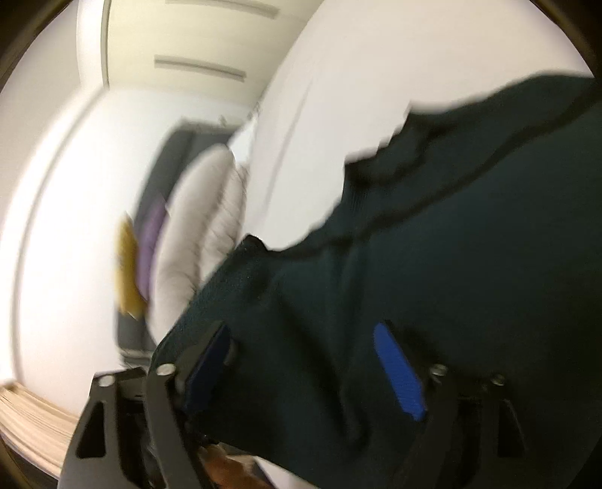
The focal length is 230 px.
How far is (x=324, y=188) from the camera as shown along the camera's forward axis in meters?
0.274

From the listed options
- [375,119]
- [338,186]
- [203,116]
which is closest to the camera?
[375,119]

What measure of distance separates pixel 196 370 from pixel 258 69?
2445mm

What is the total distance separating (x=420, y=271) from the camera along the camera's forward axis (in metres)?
0.119

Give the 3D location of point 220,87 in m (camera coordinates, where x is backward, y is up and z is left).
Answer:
(-1.781, 1.799, 0.838)

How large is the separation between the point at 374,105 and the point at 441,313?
0.214m

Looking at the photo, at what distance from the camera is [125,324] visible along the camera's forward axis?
110.3cm

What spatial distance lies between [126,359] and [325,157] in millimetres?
1664

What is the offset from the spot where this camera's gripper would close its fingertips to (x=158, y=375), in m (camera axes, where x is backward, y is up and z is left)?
(0.066, -0.005, 0.052)

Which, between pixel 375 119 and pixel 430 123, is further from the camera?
pixel 375 119

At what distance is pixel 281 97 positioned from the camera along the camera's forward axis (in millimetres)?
657

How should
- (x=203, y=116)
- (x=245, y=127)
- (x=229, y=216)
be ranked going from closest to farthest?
(x=229, y=216), (x=245, y=127), (x=203, y=116)

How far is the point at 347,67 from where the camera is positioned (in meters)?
0.260

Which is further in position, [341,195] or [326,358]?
[341,195]

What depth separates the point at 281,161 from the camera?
0.478m

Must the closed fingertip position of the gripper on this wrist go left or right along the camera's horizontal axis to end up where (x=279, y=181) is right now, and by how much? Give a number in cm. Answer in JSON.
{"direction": "left", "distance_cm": 4.6}

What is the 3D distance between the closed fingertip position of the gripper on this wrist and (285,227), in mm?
268

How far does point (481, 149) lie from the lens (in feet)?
0.300

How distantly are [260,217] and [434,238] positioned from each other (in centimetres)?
47.7

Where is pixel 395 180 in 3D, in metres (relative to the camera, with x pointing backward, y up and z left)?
(-0.160, 0.062, -0.073)

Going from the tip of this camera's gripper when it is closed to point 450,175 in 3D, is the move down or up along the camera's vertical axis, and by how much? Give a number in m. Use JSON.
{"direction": "up", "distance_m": 0.090}

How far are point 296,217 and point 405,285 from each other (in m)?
0.239

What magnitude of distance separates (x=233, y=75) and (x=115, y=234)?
5.981 ft

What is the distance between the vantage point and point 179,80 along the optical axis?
1599 millimetres

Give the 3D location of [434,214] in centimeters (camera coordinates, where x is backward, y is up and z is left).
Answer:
(-12.3, 2.8, -8.1)

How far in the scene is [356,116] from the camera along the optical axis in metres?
0.225

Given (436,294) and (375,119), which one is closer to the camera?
(436,294)
